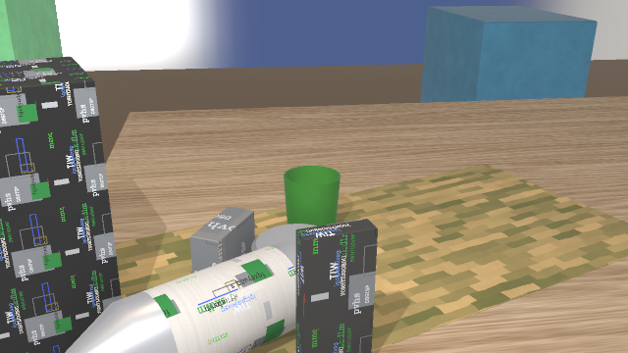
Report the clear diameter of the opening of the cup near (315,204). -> 56 mm
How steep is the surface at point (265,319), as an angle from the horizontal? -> 82 degrees
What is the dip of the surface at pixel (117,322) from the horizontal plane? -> 30 degrees
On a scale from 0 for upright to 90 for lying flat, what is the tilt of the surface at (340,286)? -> 0 degrees
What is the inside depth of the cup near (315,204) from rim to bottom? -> 60 mm
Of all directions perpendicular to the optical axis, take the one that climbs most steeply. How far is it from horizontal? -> 69 degrees
